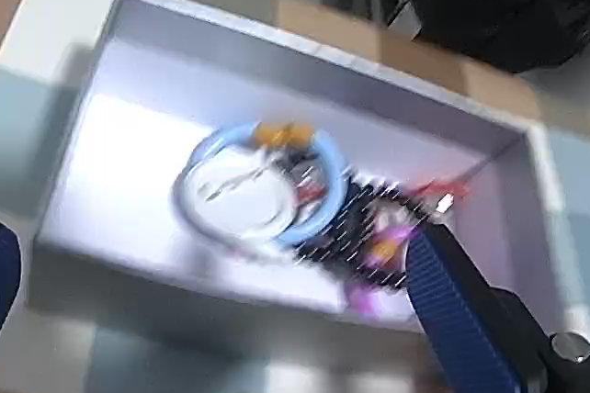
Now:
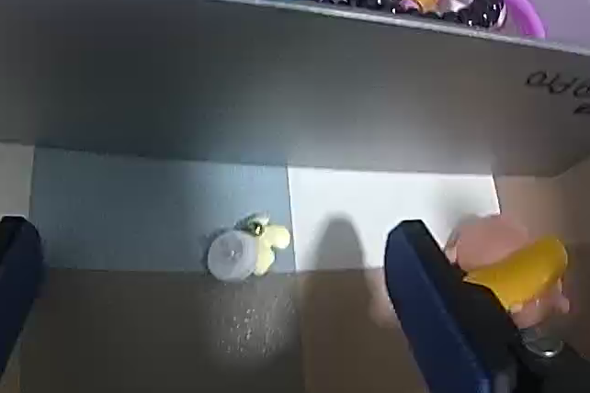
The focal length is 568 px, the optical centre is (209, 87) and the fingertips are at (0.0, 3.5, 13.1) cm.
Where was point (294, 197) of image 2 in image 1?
[271, 384]
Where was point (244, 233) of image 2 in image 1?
out of view
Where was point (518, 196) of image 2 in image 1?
out of view
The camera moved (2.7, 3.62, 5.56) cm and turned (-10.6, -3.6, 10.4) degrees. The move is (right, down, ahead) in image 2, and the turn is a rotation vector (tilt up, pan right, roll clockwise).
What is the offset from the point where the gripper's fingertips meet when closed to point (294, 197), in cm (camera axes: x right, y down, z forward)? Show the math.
In image 1: (271, 384)
Lens distortion: too large to triangulate
Depth ≈ 13.7 cm
Right of the camera = (x − centre x) × depth ÷ focal length = (294 − 209) × 13.7 ÷ 568 = 2.1 cm
Down from the camera = (y − centre y) × depth ÷ focal length = (197 − 87) × 13.7 ÷ 568 = 2.7 cm
Offset = (right, down, depth) − fingertips = (2.1, 2.7, 13.7) − (0.0, 3.5, 13.1) = (2.1, -0.8, 0.6) cm
Would closing now pinch that exact spot? maybe
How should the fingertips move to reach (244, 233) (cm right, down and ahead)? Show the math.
In image 1: out of view, so can't triangulate
Depth ≈ 12.5 cm
Right of the camera = (x − centre x) × depth ÷ focal length = (244 − 209) × 12.5 ÷ 568 = 0.8 cm
Down from the camera = (y − centre y) × depth ÷ focal length = (233 − 87) × 12.5 ÷ 568 = 3.2 cm
Offset = (right, down, depth) − fingertips = (0.8, 3.2, 12.5) − (0.0, 3.5, 13.1) = (0.8, -0.3, -0.6) cm
Would closing now pinch that exact spot? yes
